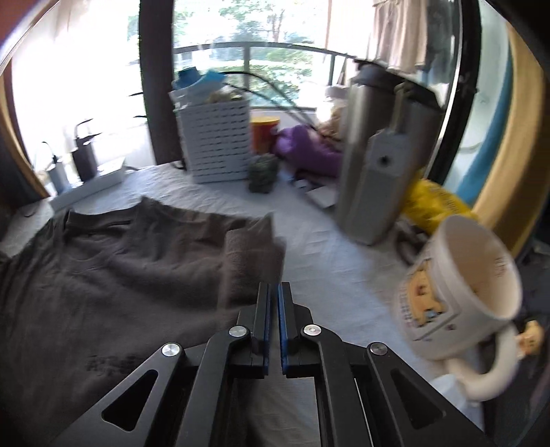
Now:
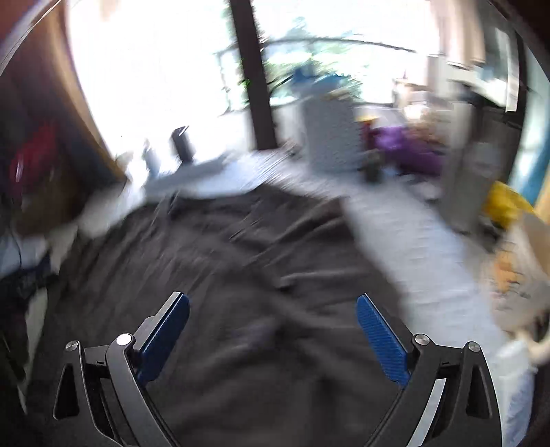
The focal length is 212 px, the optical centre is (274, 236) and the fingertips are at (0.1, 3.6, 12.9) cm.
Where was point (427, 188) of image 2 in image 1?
[320, 194]
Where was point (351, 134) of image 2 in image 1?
[237, 138]
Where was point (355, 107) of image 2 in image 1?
[255, 111]
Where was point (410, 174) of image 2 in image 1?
[303, 179]
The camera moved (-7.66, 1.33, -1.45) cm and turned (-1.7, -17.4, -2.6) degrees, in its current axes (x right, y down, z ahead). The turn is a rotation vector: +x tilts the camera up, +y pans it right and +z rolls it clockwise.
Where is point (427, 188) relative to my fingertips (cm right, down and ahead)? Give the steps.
Same point in image 1: (320, 194)
Lens distortion: too large to triangulate
Depth by eye: about 23.6 cm
Right of the camera: about 21.6 cm
Down from the camera: about -6.6 cm
From the fingertips = (right, down, depth) - fingertips = (21.6, -6.6, 23.6) - (0.1, 3.6, 12.9) = (21.5, -10.2, 10.7) cm
Between the fingers? no
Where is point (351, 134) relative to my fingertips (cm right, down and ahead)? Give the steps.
Same point in image 1: (237, 138)
Lens distortion: too large to triangulate
Depth by eye: about 26.2 cm
Right of the camera: about 11.0 cm
Down from the camera: about -14.5 cm
From the fingertips = (right, down, depth) - fingertips = (11.0, -14.5, 26.2) - (0.1, 3.6, 12.9) = (10.9, -18.1, 13.3) cm
Between the fingers? no
